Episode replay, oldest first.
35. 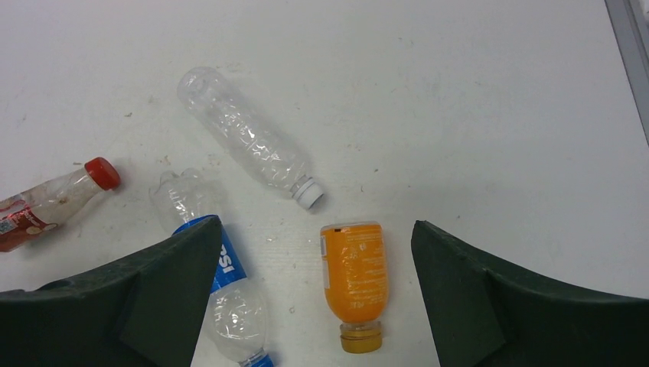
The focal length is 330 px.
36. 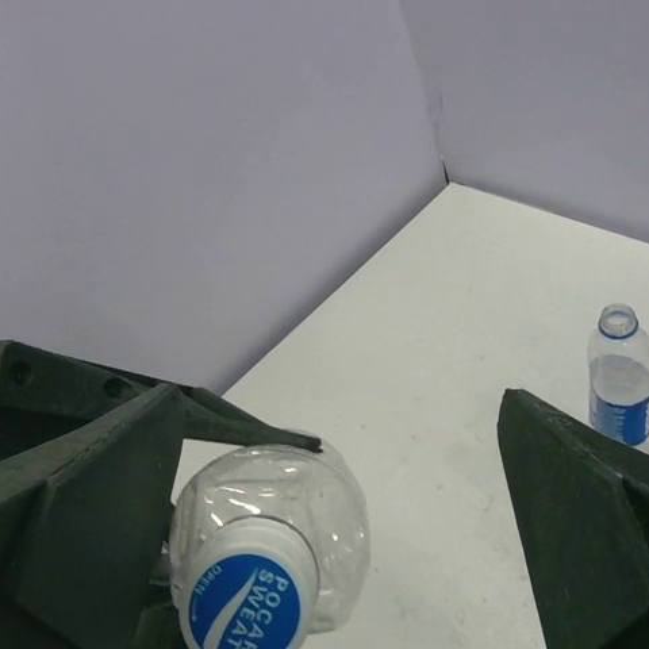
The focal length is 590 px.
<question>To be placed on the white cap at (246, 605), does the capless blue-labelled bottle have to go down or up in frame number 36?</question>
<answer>down</answer>
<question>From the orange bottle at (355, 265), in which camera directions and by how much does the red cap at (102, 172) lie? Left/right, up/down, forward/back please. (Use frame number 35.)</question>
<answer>left 29.0 cm, up 8.9 cm, forward 8.1 cm</answer>
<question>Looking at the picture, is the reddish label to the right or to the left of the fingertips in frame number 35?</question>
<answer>left</answer>
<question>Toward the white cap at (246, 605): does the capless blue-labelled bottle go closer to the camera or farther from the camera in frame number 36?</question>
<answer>closer</answer>
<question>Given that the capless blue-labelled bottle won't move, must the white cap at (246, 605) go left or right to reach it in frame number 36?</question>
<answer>right</answer>
